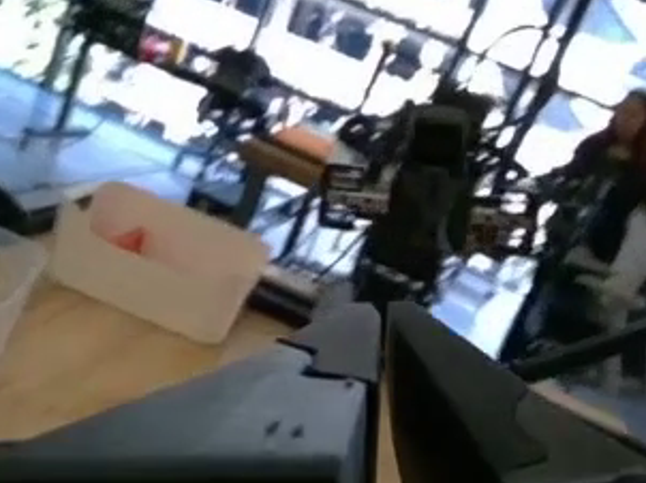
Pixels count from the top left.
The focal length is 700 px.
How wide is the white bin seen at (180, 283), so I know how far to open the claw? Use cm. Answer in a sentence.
Measured across, the white bin seen at (180, 283) comes to 18.4 cm.
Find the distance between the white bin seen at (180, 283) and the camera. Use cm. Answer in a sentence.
Seen from the camera, the white bin seen at (180, 283) lies at a depth of 62.5 cm.
